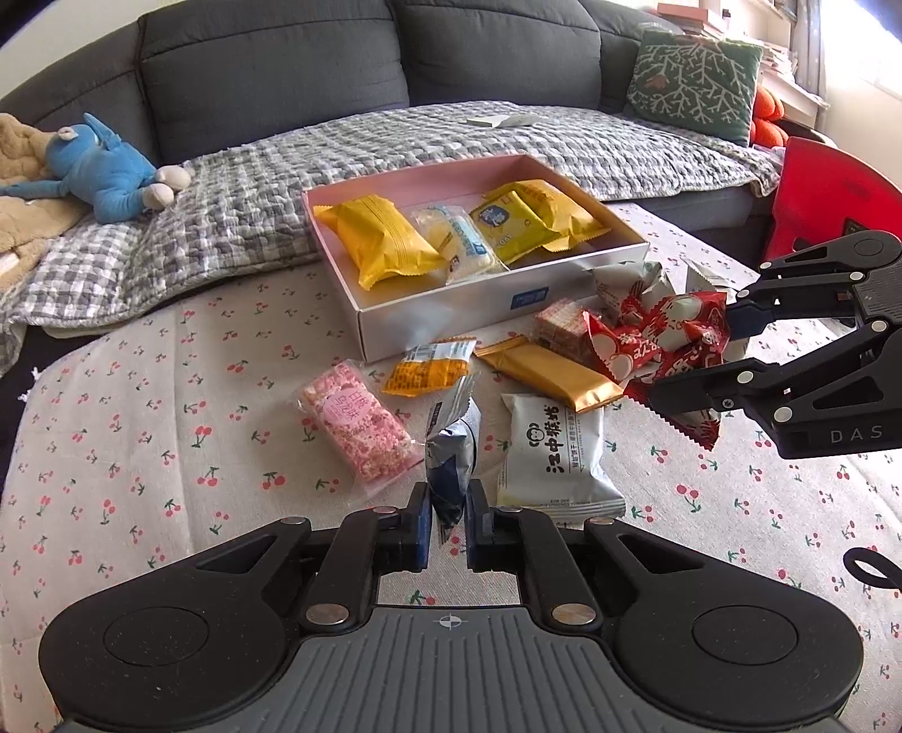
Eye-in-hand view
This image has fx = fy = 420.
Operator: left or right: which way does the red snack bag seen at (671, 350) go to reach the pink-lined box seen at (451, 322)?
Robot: left
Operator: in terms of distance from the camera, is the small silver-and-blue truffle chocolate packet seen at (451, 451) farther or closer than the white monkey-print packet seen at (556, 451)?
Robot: closer
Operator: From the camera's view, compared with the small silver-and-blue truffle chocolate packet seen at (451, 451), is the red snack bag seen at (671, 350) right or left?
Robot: right
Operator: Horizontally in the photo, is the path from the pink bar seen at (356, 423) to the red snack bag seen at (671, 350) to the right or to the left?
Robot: right
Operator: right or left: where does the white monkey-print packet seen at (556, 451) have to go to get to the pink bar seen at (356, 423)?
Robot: left
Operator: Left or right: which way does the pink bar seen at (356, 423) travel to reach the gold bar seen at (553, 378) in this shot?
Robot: right
